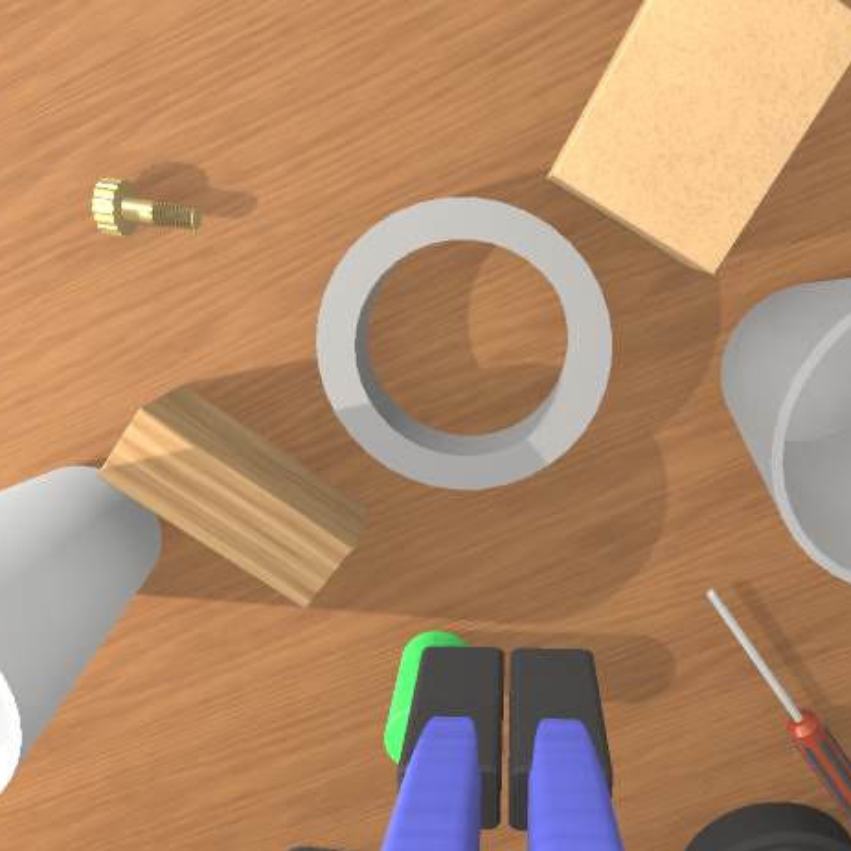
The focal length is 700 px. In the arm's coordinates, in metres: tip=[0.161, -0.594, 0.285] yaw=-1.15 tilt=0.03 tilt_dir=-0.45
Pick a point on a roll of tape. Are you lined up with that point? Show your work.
Roll of tape: at (423, 442)
Spot straight below the gripper: (503, 368)
Gap right in the image ≈ -0.030 m
Gap up in the image ≈ -0.024 m
Image right, in the arm's axes = (cos(yaw), sin(yaw)) = (cos(-1.15), sin(-1.15)) = (0.408, -0.913)
Image up, in the arm's axes = (-sin(yaw), cos(yaw)) = (0.913, 0.408)
Move = gap right × image right + gap up × image up = -0.030 × (0.408, -0.913) + (-0.024) × (0.913, 0.408) = (-0.034, 0.018) m
Goal = tip + move = (0.161, -0.594) + (-0.034, 0.018) = (0.127, -0.576) m
Length of the move = √((-0.034)² + 0.018²) = 0.038 m
Lined up (within 0.02 m)? 0.038 ≥ 0.02, so no
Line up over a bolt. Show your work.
Bolt: at (131, 210)
Spot straight below the gripper: (503, 368)
Gap right in the image ≈ -0.127 m
Gap up in the image ≈ 0.057 m
Image right, in the arm's axes = (cos(yaw), sin(yaw)) = (cos(-1.15), sin(-1.15)) = (0.408, -0.913)
Image up, in the arm's axes = (-sin(yaw), cos(yaw)) = (0.913, 0.408)
Move = gap right × image right + gap up × image up = -0.127 × (0.408, -0.913) + 0.057 × (0.913, 0.408) = (0.000, 0.139) m
Goal = tip + move = (0.161, -0.594) + (0.000, 0.139) = (0.161, -0.455) m
Length of the move = √(0.000² + 0.139²) = 0.139 m
Already lined up (within 0.02 m)? 0.139 ≥ 0.02, so no
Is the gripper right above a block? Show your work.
Block: at (236, 493)
Spot straight below the gripper: (503, 368)
Gap right in the image ≈ -0.095 m
Gap up in the image ≈ -0.038 m
Image right, in the arm's axes = (cos(yaw), sin(yaw)) = (cos(-1.15), sin(-1.15)) = (0.408, -0.913)
Image up, in the arm's axes = (-sin(yaw), cos(yaw)) = (0.913, 0.408)
Move = gap right × image right + gap up × image up = -0.095 × (0.408, -0.913) + (-0.038) × (0.913, 0.408) = (-0.073, 0.071) m
Goal = tip + move = (0.161, -0.594) + (-0.073, 0.071) = (0.088, -0.523) m
Length of the move = √((-0.073)² + 0.071²) = 0.102 m
Lined up (within 0.02 m)? 0.102 ≥ 0.02, so no
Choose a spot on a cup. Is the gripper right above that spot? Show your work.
Cup: at (21, 620)
Spot straight below the gripper: (503, 368)
Gap right in the image ≈ -0.135 m
Gap up in the image ≈ -0.052 m
Image right, in the arm's axes = (cos(yaw), sin(yaw)) = (cos(-1.15), sin(-1.15)) = (0.408, -0.913)
Image up, in the arm's axes = (-sin(yaw), cos(yaw)) = (0.913, 0.408)
Move = gap right × image right + gap up × image up = -0.135 × (0.408, -0.913) + (-0.052) × (0.913, 0.408) = (-0.103, 0.102) m
Goal = tip + move = (0.161, -0.594) + (-0.103, 0.102) = (0.058, -0.492) m
Length of the move = √((-0.103)² + 0.102²) = 0.145 m
Lined up (within 0.02 m)? 0.145 ≥ 0.02, so no
